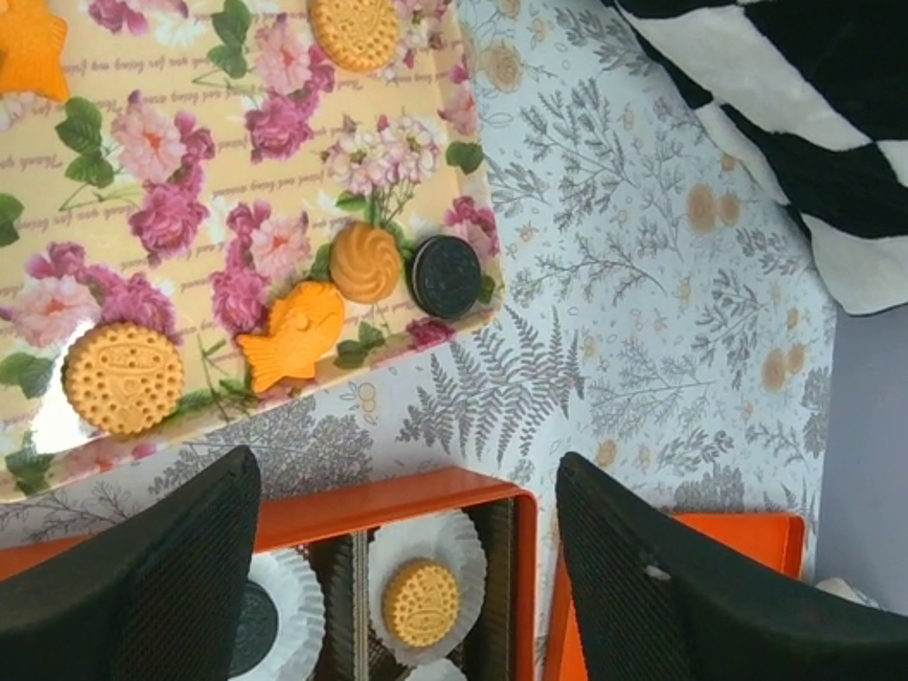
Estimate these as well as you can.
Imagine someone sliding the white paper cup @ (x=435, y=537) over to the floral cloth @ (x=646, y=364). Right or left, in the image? Right.
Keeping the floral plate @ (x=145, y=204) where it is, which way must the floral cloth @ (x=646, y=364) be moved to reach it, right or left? Left.
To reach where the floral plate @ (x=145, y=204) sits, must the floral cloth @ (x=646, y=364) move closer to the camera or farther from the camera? Closer.
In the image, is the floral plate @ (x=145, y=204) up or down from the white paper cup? Up.
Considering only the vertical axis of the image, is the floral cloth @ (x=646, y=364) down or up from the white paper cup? Up.
